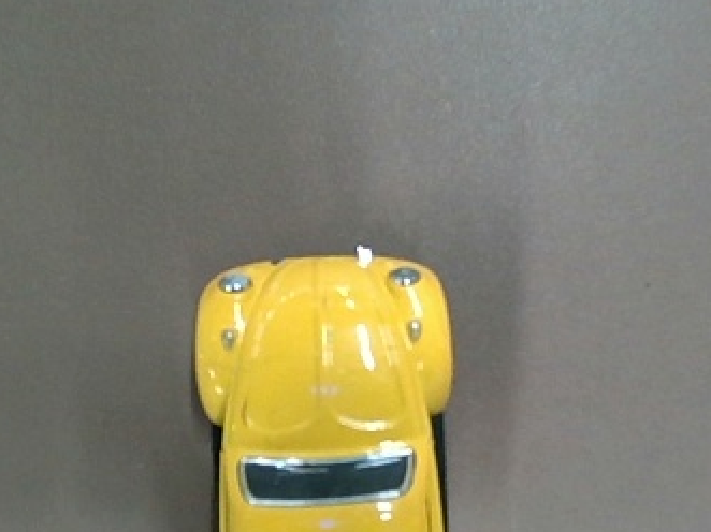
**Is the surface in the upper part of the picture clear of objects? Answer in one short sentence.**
Yes, the upper part of the surface is clear.

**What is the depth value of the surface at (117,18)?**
17.2 cm

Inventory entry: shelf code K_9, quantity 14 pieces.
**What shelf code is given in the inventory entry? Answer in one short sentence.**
The shelf code is K_9.

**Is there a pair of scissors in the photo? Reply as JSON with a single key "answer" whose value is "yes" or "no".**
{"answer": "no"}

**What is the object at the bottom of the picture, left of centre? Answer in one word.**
Car

